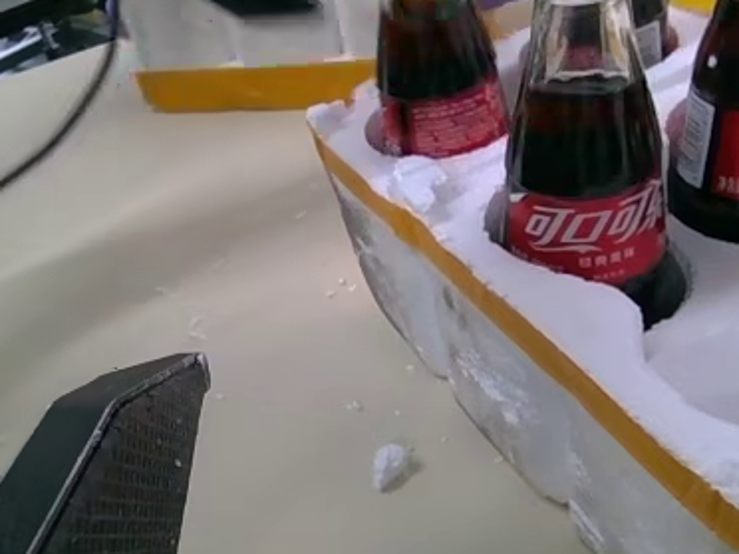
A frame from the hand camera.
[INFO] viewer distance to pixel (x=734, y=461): 17 cm.
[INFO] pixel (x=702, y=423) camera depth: 18 cm.
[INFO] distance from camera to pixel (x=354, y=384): 34 cm.
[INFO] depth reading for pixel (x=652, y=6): 31 cm.
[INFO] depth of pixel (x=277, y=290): 40 cm.
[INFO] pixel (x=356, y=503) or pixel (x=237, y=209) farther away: Pixel (x=237, y=209).
